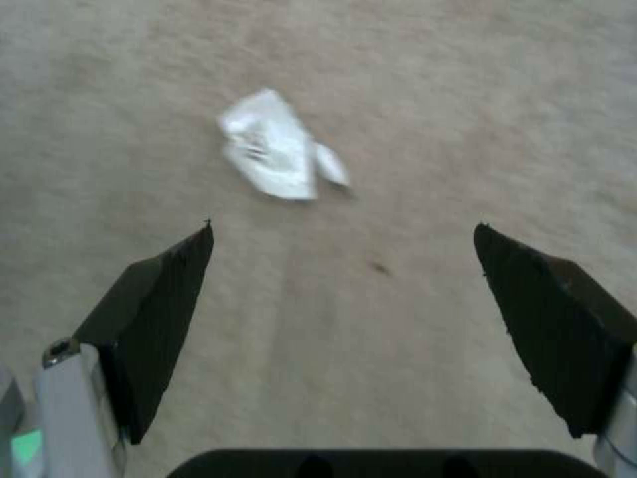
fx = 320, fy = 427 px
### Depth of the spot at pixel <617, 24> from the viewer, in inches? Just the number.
11.0

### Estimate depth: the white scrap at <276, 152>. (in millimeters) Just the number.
240

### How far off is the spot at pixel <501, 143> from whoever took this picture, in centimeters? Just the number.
25.4

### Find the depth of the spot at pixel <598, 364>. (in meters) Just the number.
0.073

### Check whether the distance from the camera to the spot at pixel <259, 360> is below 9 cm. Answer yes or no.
No

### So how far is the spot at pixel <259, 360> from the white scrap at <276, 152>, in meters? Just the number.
0.113

